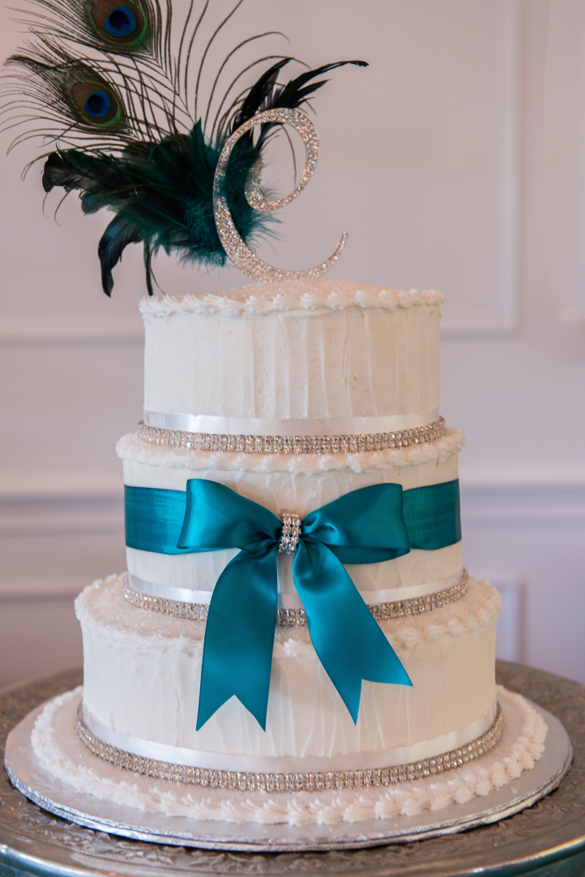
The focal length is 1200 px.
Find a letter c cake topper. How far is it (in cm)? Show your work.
Position in the image: (266, 203)
Endpoints: (260, 279), (273, 110)
Span in pixels = √((273 - 260)² + (279 - 110)²) = 169 px
Real span ≈ 13.5 cm
Depth = focal length · real span / span in pixels = 1200 · 13.5 / 169 = 95.9 cm
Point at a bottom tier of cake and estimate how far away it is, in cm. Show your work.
Position in the image: (300, 692)
Endpoints: (86, 688), (493, 692)
Span in pixels = √((493 - 86)² + (692 - 688)²) = 407 px
Real span ≈ 29.8 cm
Depth = focal length · real span / span in pixels = 1200 · 29.8 / 407 = 87.9 cm
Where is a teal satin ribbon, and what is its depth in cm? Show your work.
Position in the image: (312, 576)
Endpoints: (128, 545), (460, 537)
Span in pixels = √((460 - 128)² + (545 - 537)²) = 332 px
Real span ≈ 23.5 cm
Depth = focal length · real span / span in pixels = 1200 · 23.5 / 332 = 84.9 cm
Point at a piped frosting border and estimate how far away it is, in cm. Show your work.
Position in the image: (294, 802)
Endpoints: (52, 773), (532, 766)
Span in pixels = √((532 - 52)² + (773 - 766)²) = 480 px
Real span ≈ 34.4 cm
Depth = focal length · real span / span in pixels = 1200 · 34.4 / 480 = 86.0 cm
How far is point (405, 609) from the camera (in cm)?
89.6
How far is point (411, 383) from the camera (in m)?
0.91
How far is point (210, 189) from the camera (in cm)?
96.4
